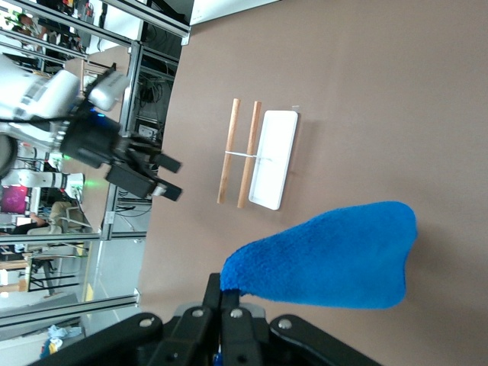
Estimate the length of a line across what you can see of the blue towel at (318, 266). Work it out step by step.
Physical size ≈ 5.6 cm
Edges: (318, 215), (318, 305)
Size in the image = 305 - 215 = 90 px
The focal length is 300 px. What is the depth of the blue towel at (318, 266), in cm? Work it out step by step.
Distance = focal length · physical size / size in the image = 300 · 5.6 / 90 = 18.7 cm
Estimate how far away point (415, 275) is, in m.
0.48
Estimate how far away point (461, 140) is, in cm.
44.6
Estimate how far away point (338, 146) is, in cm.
60.8
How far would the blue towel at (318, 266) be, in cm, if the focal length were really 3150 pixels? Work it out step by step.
Distance = focal length · physical size / size in the image = 3150 · 5.6 / 90 = 196.0 cm
